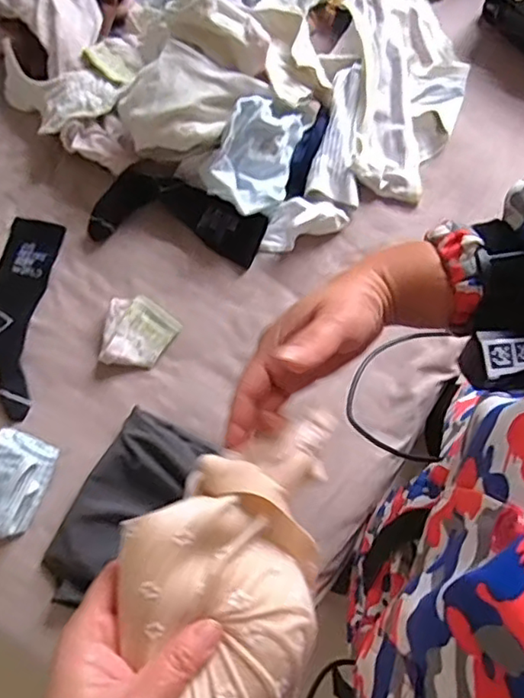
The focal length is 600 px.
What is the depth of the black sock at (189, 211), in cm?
84.0
